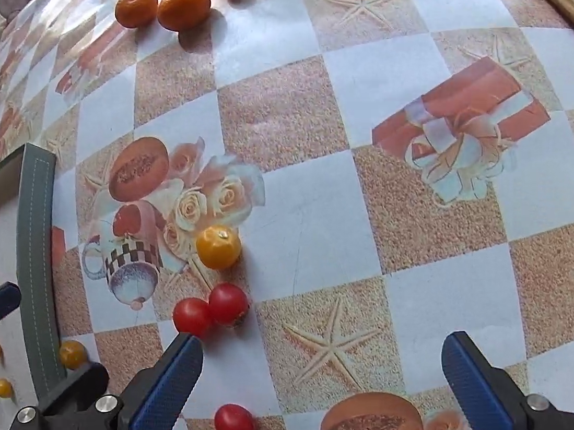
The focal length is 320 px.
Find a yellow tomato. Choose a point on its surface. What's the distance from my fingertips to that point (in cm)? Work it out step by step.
Where the fingertips would meet: pixel (323, 337), depth ≈ 12.9 cm
Yellow tomato: pixel (217, 244), depth ≈ 14.7 cm
Forward = object depth − fingertip depth = 14.7 − 12.9 = 1.8 cm
Right of the fingertips ≈ -5.0 cm
Down from the fingertips ≈ -3.9 cm
Total distance = √(forward² + right² + down²) = √(1.8² + (-5.0)² + (-3.9)²) = 6.6 cm
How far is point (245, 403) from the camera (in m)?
0.16
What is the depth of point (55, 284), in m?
0.19
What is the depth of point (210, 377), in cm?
16.3
